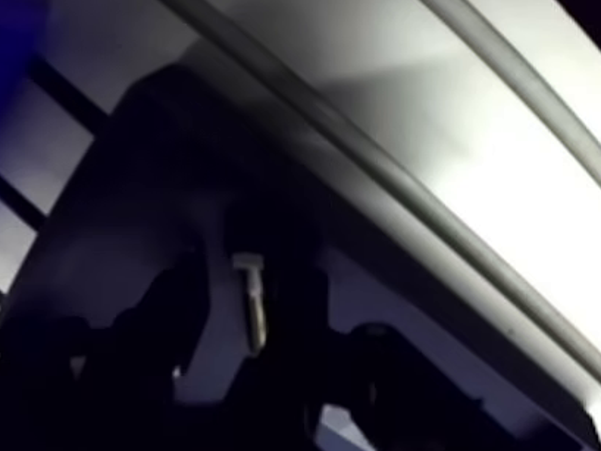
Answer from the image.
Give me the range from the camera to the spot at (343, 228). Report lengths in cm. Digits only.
16.1
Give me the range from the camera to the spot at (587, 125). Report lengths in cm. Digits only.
15.6
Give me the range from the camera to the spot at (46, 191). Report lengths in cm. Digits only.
19.2
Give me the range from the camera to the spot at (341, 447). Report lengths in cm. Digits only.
21.8
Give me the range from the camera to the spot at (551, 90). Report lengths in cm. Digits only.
15.7
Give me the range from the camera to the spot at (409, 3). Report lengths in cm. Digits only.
14.8
